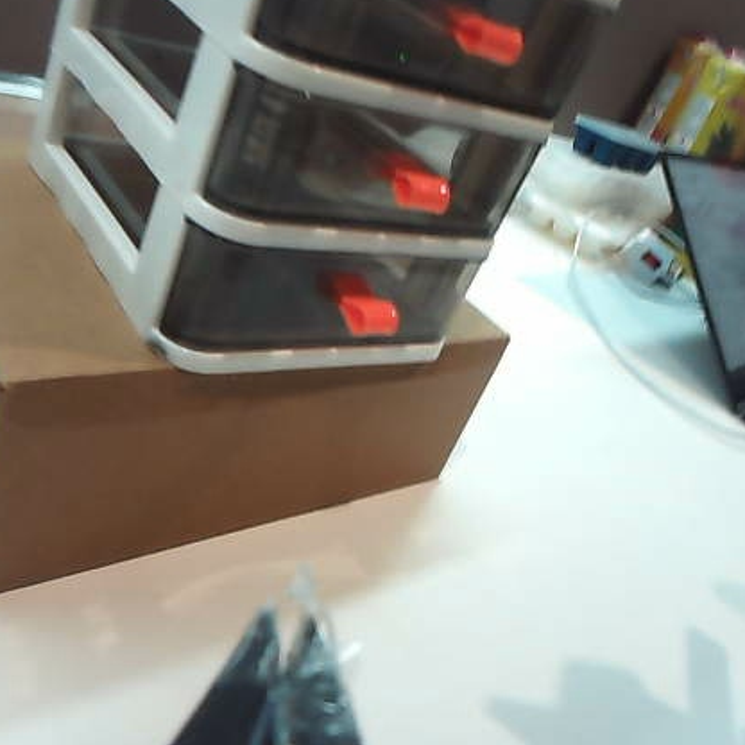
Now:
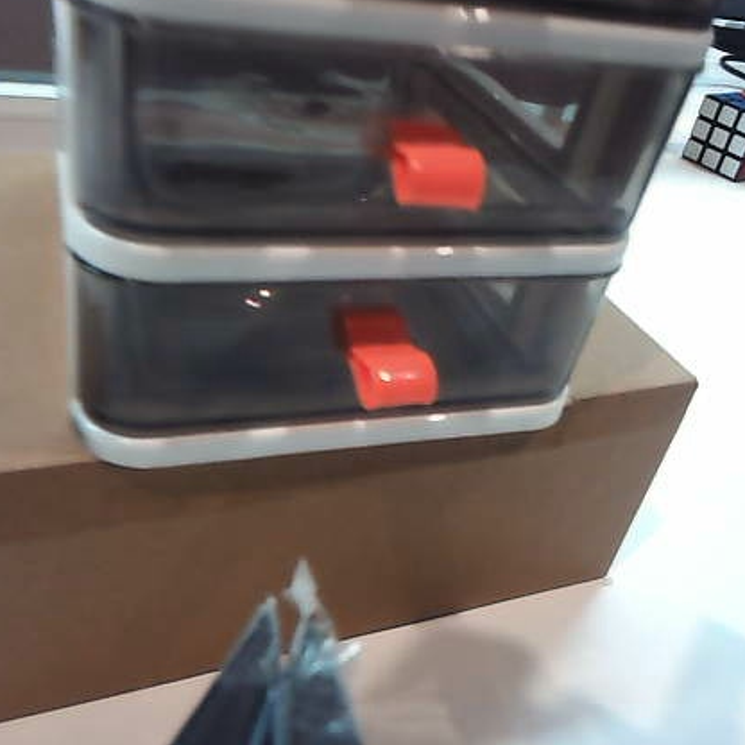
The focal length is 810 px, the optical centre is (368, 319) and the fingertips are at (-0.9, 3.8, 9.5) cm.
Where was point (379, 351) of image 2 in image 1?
[360, 300]
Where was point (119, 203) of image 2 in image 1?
[239, 194]
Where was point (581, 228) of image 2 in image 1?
[471, 230]
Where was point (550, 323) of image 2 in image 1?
[440, 291]
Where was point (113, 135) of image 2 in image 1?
[245, 150]
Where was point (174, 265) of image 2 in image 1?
[262, 236]
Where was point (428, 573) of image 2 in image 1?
[342, 467]
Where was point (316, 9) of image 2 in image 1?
[377, 92]
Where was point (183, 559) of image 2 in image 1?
[205, 447]
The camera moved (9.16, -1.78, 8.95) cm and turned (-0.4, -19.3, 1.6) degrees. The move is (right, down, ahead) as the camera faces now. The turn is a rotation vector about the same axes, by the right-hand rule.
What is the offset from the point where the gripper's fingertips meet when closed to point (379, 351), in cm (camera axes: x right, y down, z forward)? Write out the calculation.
Match in image 1: (360, 300)
Lens distortion: small
With the camera's turn undone = (360, 300) rotated by (0.4, 19.3, -1.6) degrees = (642, 289)
Disparity in x = 642 - 379 = 263 px
Pixels from centre = 642 - 368 = 274 px
Depth = (focal length * move right - pixels from centre * move ahead) / disparity = (810 * 9.16 - 274 * 8.95) / 263 = (7419.6 - 2452.3) / 263 = 4967.3 / 263 = 18.9 cm
Right of the camera = (x - centre x) * depth / focal length = (379 - 368) * 18.9 / 810 = 0.3 cm
Down from the camera = (y - centre y) * depth / focal length = (351 - 319) * 18.9 / 810 = 0.7 cm
Offset = (right, down, depth) - fingertips = (0.3, 0.7, 18.9) - (-0.9, 3.8, 9.5) = (1.2, -3.1, 9.4) cm
Between the fingers? no
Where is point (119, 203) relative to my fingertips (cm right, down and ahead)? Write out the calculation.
Match in image 1: (239, 194)
Lens distortion: small
With the camera's turn undone = (239, 194) rotated by (0.4, 19.3, -1.6) degrees = (511, 188)
Disparity in x = 511 - 119 = 392 px
Pixels from centre = 511 - 368 = 143 px
Depth = (focal length * move right - pixels from centre * move ahead) / disparity = (810 * 9.16 - 143 * 8.95) / 392 = (7419.6 - 1279.85) / 392 = 6139.75 / 392 = 15.7 cm
Right of the camera = (x - centre x) * depth / focal length = (119 - 368) * 15.7 / 810 = -4.8 cm
Down from the camera = (y - centre y) * depth / focal length = (203 - 319) * 15.7 / 810 = -2.2 cm
Offset = (right, down, depth) - fingertips = (-4.8, -2.2, 15.7) - (-0.9, 3.8, 9.5) = (-3.9, -6.0, 6.2) cm
Between the fingers? no
